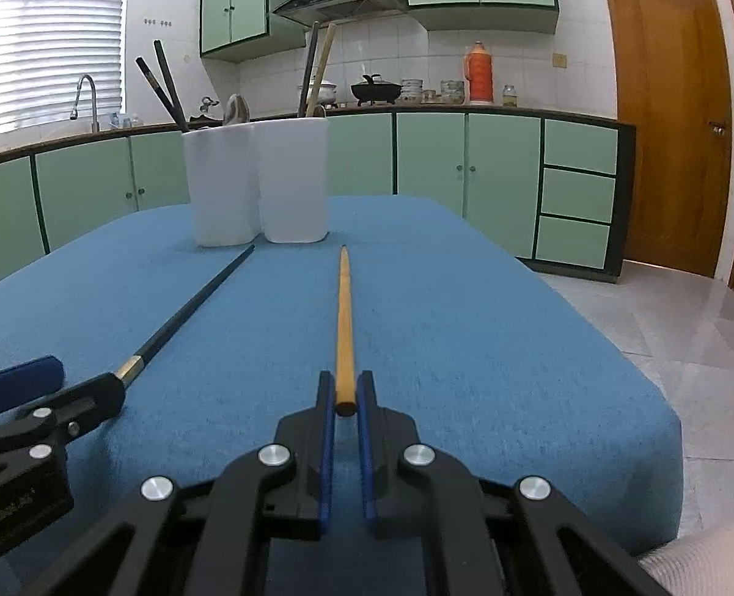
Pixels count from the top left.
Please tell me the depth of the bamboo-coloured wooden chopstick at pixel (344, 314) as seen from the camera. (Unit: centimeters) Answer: 18.6 centimeters
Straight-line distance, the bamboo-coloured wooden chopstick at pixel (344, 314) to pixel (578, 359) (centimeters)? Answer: 12.3 centimeters
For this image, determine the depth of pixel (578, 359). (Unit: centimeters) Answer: 17.0 centimeters
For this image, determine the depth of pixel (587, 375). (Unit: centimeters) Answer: 15.7 centimeters
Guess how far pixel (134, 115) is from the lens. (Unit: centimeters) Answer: 176.8 centimeters
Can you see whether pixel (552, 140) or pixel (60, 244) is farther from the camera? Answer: pixel (552, 140)
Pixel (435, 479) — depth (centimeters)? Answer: 6.9 centimeters
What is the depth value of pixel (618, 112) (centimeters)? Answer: 162.5 centimeters
